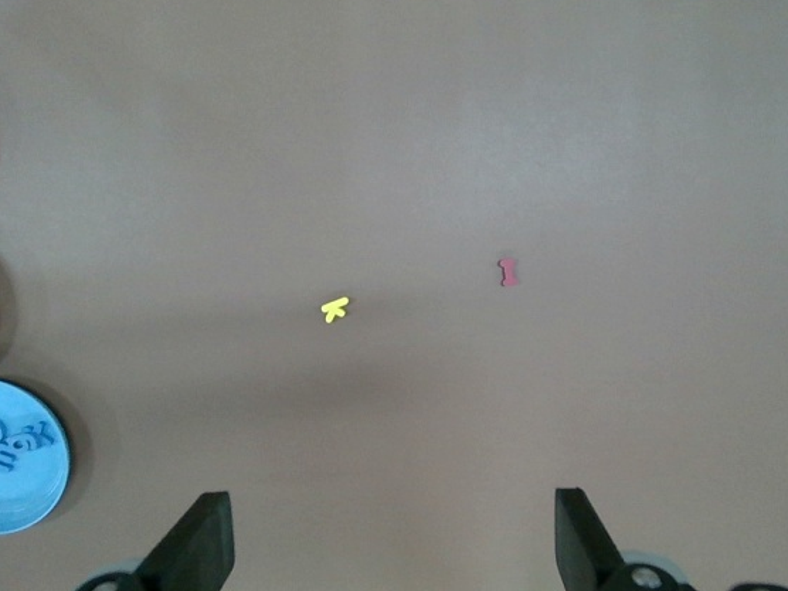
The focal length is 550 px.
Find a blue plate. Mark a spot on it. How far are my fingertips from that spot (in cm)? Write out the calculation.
Where the fingertips would meet: at (395, 498), depth ≈ 16.4 cm
Blue plate: at (17, 502), depth ≈ 68.5 cm
Forward = object depth − fingertip depth = 68.5 − 16.4 = 52.1 cm
Right of the fingertips ≈ -51.0 cm
Down from the fingertips ≈ 19.7 cm
Distance = √(forward² + right² + down²) = √(52.1² + (-51.0)² + 19.7²) = 75.5 cm
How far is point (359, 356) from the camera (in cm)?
66.4
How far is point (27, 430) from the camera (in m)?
0.671
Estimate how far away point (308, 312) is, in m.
0.657
